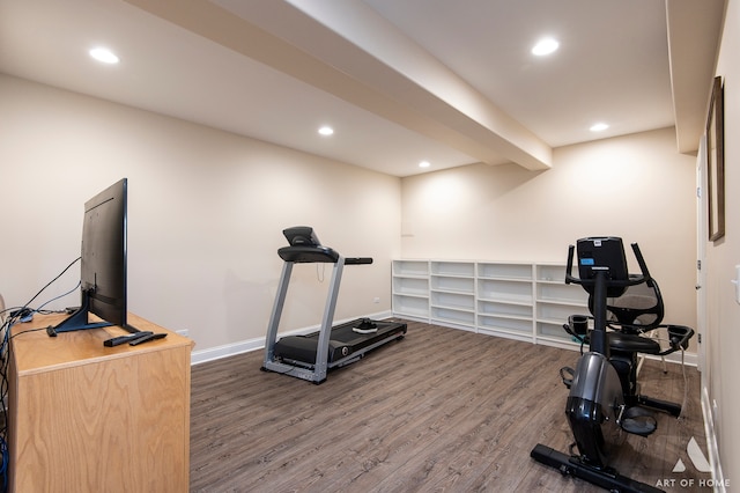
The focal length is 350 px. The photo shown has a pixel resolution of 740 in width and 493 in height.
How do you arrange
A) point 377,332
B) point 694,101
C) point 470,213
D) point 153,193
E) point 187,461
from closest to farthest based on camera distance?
point 187,461, point 694,101, point 153,193, point 377,332, point 470,213

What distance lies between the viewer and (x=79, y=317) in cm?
183

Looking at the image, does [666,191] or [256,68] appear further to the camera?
[666,191]

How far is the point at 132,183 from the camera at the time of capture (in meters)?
3.44

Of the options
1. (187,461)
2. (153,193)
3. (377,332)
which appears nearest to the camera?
(187,461)

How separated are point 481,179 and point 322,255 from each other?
323cm

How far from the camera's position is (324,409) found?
9.33ft

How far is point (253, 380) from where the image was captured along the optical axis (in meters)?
3.43

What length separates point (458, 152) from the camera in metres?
4.99

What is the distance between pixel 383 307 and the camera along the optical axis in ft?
20.6

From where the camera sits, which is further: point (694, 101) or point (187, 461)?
point (694, 101)

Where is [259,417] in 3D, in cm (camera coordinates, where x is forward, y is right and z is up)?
(271, -84, -130)

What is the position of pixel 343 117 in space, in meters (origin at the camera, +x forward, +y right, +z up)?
(3.71, -0.27, 1.35)

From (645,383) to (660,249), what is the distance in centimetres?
163

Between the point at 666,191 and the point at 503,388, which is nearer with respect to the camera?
the point at 503,388

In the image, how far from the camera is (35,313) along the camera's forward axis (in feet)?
8.23

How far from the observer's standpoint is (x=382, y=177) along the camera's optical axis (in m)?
6.33

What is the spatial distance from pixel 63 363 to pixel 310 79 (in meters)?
2.28

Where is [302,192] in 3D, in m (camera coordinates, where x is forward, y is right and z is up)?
(4.97, -0.95, 0.75)

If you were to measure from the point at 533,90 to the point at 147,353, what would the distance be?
3430mm

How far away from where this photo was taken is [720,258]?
1.83 metres

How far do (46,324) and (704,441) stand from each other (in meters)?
4.19

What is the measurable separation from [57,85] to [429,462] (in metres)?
4.08
